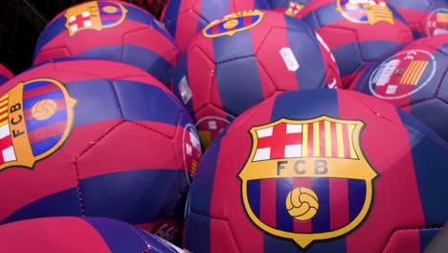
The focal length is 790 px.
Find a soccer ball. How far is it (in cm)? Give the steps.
Pixel: (248, 65)
Edges: (173, 90), (323, 40)
Size in the image = √((323 - 173)² + (90 - 40)²) = 158 px
Real size ≈ 20.8 cm
Depth = focal length · real size / size in the image = 790 · 20.8 / 158 = 104.0 cm
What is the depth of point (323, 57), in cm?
106.5
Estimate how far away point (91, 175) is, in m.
0.850
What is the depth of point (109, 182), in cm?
85.3
